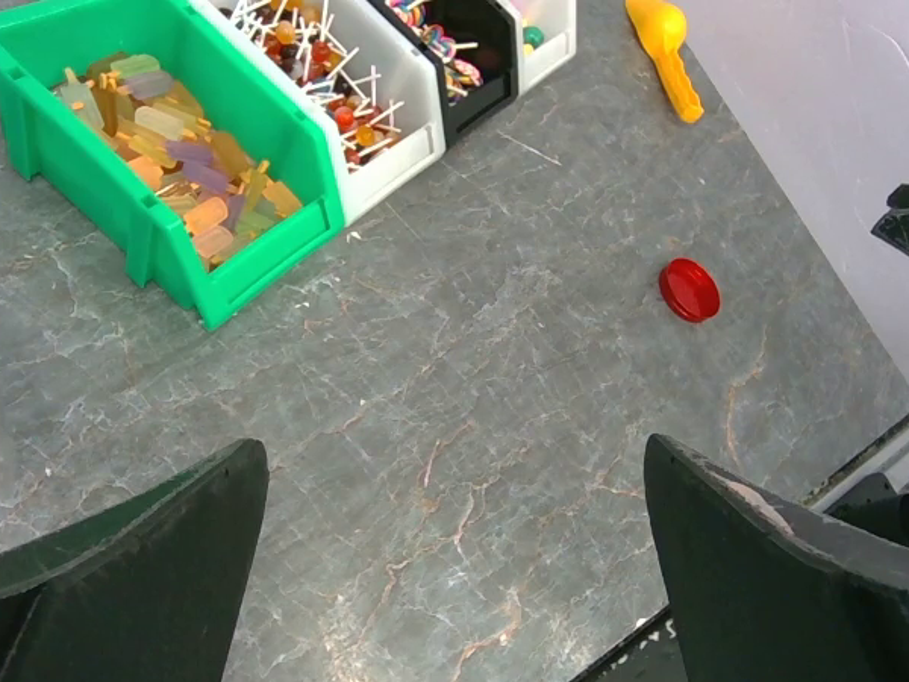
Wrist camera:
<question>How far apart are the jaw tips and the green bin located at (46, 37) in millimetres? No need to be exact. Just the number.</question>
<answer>354</answer>
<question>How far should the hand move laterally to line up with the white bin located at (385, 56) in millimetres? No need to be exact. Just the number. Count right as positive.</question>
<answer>-50</answer>
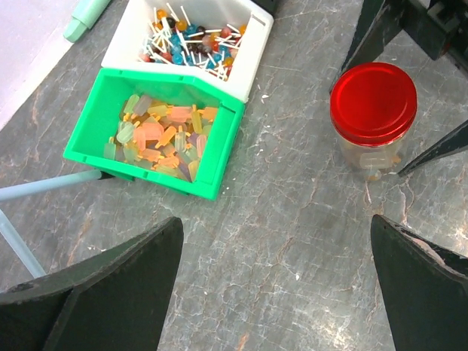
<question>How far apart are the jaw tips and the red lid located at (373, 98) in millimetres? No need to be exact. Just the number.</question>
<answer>141</answer>
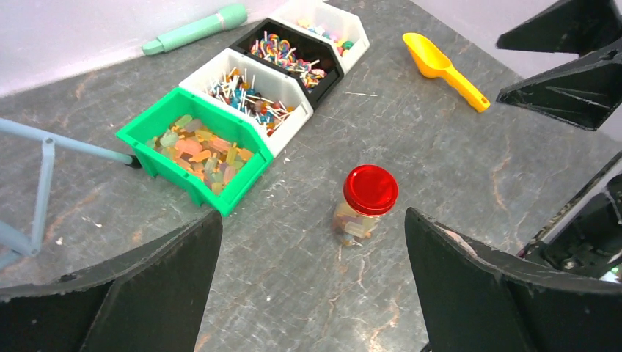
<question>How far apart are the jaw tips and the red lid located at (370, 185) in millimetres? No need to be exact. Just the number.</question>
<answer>231</answer>
